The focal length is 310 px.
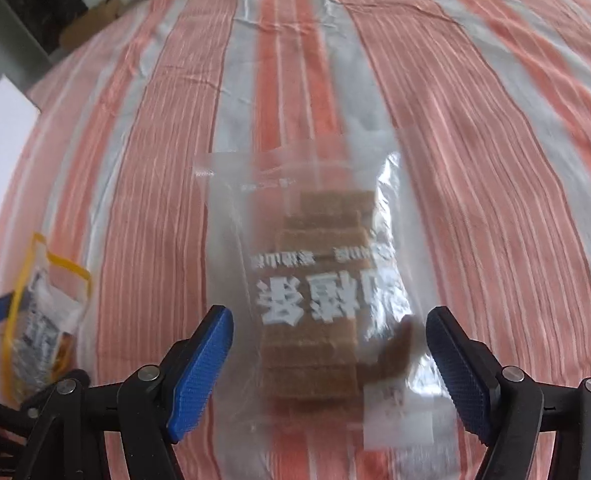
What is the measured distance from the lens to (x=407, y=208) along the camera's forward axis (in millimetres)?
138

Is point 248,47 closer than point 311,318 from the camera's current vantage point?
No

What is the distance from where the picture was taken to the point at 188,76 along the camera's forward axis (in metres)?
0.225

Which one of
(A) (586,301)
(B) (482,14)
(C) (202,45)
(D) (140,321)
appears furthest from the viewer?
(C) (202,45)

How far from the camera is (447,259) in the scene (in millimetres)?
124

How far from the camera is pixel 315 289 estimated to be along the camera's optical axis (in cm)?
10.9

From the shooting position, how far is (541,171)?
0.403 feet

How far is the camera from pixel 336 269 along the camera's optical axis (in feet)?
0.361

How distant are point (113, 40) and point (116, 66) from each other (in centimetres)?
12.2

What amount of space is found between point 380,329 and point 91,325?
0.173 meters

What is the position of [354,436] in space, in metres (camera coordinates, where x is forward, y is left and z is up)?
(0.108, -0.022, -0.082)

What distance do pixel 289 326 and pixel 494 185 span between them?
0.117 m

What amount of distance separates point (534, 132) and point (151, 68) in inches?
12.90

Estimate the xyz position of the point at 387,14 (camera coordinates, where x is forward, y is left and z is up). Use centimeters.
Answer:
(19.8, -7.1, 18.6)

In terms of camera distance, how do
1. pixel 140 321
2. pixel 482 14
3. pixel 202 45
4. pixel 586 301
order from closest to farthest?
1. pixel 586 301
2. pixel 140 321
3. pixel 482 14
4. pixel 202 45

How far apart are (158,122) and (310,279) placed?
184 mm

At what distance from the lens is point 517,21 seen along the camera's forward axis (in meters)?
0.166

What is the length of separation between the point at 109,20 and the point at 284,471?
302.1 cm

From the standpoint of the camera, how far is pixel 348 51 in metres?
0.188

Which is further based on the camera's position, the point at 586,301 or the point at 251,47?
the point at 251,47

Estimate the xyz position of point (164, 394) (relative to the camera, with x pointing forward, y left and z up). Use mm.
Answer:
(69, 35, -40)

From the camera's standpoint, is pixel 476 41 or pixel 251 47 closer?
pixel 476 41

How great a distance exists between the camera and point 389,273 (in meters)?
0.123
